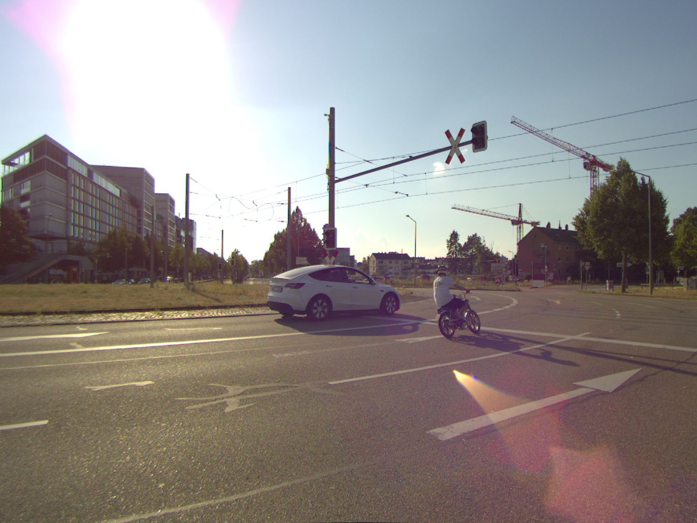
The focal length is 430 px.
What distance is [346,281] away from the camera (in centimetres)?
1335

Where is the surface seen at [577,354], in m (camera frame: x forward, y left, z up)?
(7.62, -4.15, -1.61)

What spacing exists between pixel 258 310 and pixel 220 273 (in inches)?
2308

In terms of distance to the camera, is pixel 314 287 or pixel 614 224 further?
pixel 614 224

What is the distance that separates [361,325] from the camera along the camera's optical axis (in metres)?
11.2

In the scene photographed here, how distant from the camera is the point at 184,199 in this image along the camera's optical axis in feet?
110

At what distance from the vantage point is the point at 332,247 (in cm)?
1951

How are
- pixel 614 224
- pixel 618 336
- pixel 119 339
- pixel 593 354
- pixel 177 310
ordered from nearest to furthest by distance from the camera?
pixel 593 354, pixel 119 339, pixel 618 336, pixel 177 310, pixel 614 224

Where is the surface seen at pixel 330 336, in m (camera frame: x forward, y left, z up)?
(9.29, 0.38, -1.56)

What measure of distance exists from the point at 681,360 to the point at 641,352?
659mm

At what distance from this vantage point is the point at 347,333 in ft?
32.1

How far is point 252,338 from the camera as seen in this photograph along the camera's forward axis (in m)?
8.92

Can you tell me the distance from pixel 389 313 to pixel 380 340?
5.42 meters

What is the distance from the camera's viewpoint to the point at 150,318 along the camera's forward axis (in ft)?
40.0

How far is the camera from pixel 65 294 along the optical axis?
1866 cm

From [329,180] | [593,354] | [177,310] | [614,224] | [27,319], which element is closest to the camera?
[593,354]

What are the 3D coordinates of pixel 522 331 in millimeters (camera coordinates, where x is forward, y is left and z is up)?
(10200, -4188, -1631)

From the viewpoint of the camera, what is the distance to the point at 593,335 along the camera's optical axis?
9.72m

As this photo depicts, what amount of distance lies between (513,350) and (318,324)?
515 cm

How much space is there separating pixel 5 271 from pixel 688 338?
328ft

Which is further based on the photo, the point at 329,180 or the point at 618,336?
the point at 329,180

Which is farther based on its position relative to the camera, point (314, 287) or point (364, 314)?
point (364, 314)

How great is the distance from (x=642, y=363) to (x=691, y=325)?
272 inches
